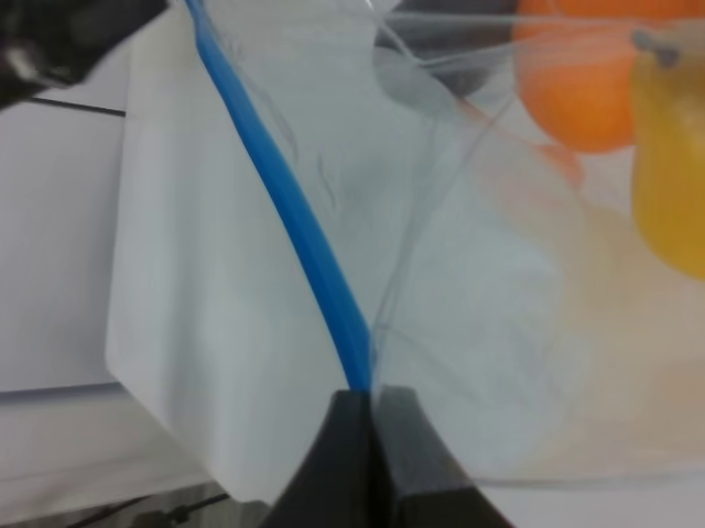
How far is the spot at pixel (606, 417) from where the picture was taken (inches)? Format: JSON Answer: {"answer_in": 12.5}
Which is closer to where the photo was taken from, the spot at pixel (625, 498) or the spot at pixel (51, 194)? Format: JSON Answer: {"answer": "spot at pixel (625, 498)"}
How far is the spot at pixel (459, 69) from where the picture was taken (inches)? Format: JSON Answer: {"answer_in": 15.5}
Say the depth of the spot at pixel (607, 464). Report lengths in inches. Format: JSON Answer: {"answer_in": 12.7}
How far is the spot at pixel (607, 464) to the spot at pixel (625, 498) (inches)? Format: JSON Answer: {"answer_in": 0.8}
What distance is the spot at pixel (6, 292) from the camera at (inches)? Format: JSON Answer: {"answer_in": 34.6}
Camera-to-spot at pixel (123, 143) range (inches)? Format: JSON Answer: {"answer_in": 34.9}
